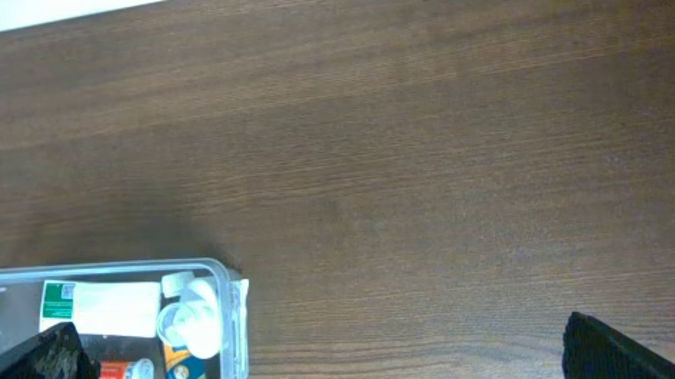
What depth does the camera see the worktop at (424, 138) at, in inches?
18.7 inches
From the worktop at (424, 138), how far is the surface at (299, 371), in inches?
10.2 inches
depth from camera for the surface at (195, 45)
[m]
0.508 meters
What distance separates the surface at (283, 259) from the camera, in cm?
46.4 centimeters
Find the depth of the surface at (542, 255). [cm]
44.9 centimeters
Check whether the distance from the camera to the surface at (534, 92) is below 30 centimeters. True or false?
false
